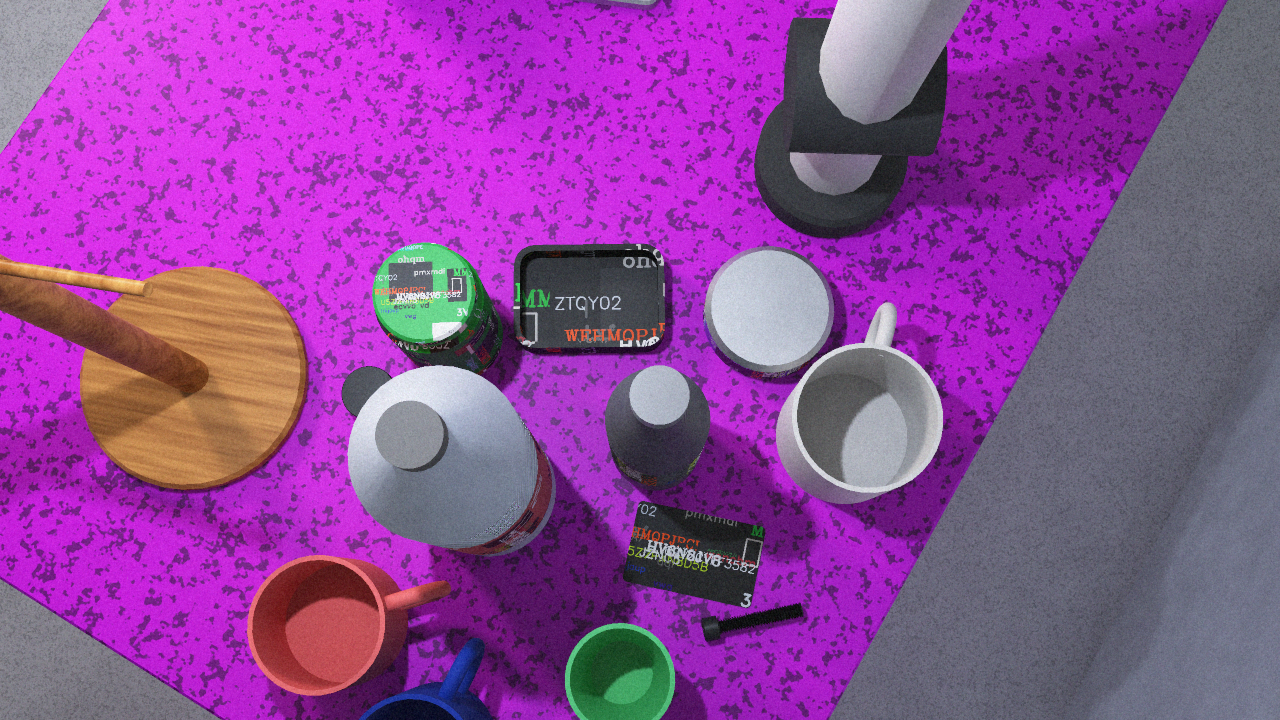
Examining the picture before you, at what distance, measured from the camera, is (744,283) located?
879mm

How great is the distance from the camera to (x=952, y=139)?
932 mm

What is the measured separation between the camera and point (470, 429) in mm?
624

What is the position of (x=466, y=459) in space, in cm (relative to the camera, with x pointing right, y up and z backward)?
(-8.0, -4.6, -61.9)

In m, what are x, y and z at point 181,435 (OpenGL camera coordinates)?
(-0.302, -0.050, -0.884)

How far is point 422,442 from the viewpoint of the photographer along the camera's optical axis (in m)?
0.58

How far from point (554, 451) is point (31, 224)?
0.40m

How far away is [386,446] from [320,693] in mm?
274

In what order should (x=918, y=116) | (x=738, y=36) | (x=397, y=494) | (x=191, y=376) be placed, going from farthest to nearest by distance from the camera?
(x=738, y=36) > (x=191, y=376) > (x=918, y=116) > (x=397, y=494)

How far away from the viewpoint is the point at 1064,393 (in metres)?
1.59

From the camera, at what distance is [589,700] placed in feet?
2.72

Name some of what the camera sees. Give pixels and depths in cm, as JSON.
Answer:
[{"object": "jar", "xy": [437, 308], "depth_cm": 77.3}]

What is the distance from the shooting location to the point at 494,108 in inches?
36.89

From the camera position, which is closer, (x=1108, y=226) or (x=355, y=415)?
(x=355, y=415)

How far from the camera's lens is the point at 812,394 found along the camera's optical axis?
897 millimetres

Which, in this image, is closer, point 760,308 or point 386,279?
point 386,279

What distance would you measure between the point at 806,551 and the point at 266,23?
20.72 inches

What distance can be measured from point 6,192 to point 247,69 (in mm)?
186
